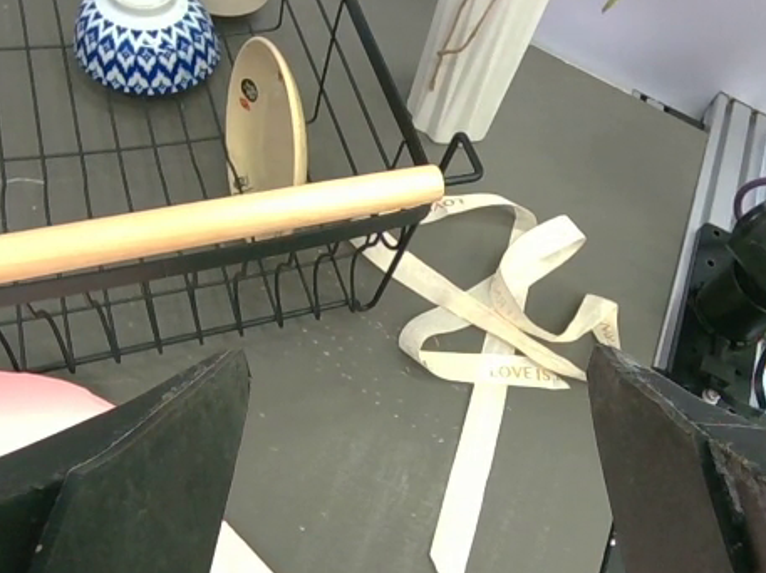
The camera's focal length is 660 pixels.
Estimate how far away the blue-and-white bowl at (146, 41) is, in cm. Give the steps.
Real span ≈ 10.6 cm
Edges: (76, 31), (215, 31)
Span in pixels = 215 − 76 = 139 px
Distance from the camera = focal length × real span ÷ span in pixels = 660 × 10.6 ÷ 139 = 50.3 cm
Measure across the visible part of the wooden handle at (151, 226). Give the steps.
Real span ≈ 1.8 cm
Edges: (149, 210), (156, 253)
Span in pixels = √((156 − 149)² + (253 − 210)²) = 44 px
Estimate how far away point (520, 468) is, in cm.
46.2
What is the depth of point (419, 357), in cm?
48.1
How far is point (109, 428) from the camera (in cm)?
9.7
